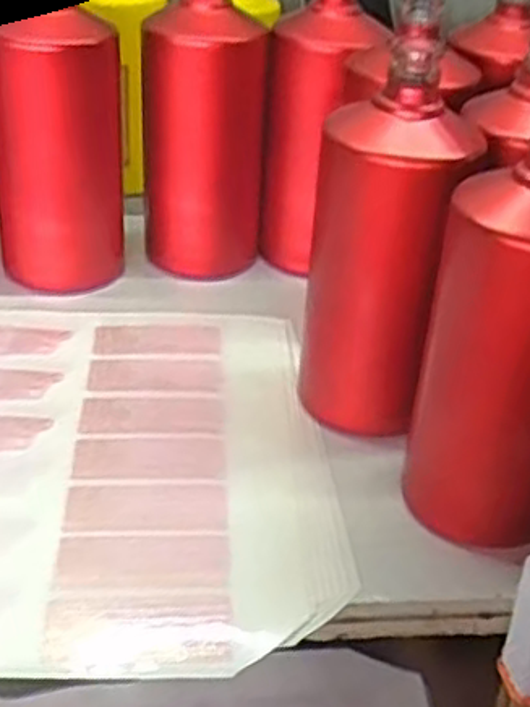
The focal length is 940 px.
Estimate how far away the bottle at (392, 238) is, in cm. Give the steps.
Endpoints: (433, 45), (326, 426)
Physical span ≈ 20.5 cm
Apparent span = sqrt((433 - 326)^2 + (426 - 45)^2) = 396 px
Distance from the camera = focal length * physical span / apparent span = 940 * 20.5 / 396 = 48.7 cm
